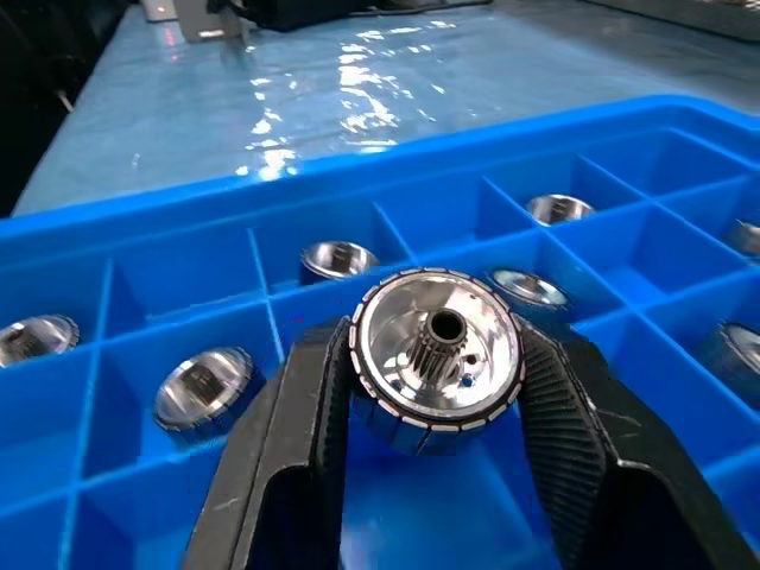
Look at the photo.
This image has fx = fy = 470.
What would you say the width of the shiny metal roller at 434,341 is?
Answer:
0.033 metres
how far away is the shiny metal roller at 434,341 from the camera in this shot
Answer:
0.085 metres
